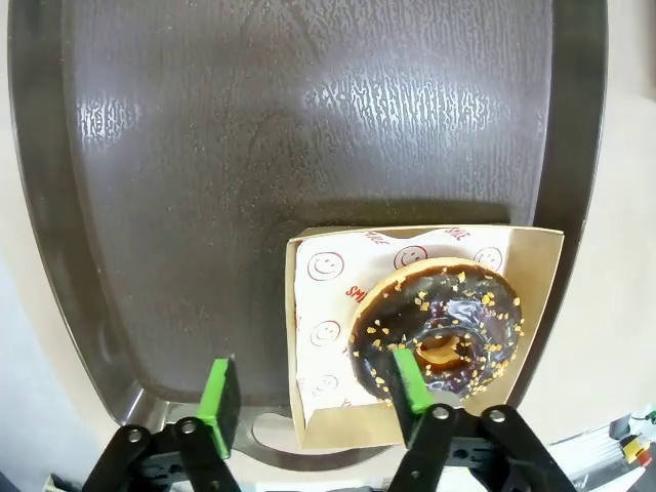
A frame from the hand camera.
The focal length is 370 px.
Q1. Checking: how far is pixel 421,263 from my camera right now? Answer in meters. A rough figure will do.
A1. About 0.17 metres.

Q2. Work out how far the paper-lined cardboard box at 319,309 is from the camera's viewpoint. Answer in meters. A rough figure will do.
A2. About 0.17 metres.

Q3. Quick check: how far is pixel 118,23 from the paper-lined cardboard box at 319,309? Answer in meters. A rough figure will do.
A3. About 0.17 metres.

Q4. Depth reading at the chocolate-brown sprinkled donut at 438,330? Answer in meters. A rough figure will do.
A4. About 0.17 metres.

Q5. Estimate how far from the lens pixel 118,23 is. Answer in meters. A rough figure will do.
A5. About 0.13 metres.

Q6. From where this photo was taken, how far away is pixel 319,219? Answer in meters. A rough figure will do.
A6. About 0.18 metres.

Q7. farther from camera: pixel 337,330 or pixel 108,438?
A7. Pixel 108,438.

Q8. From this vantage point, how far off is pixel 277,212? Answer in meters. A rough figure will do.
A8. About 0.18 metres.

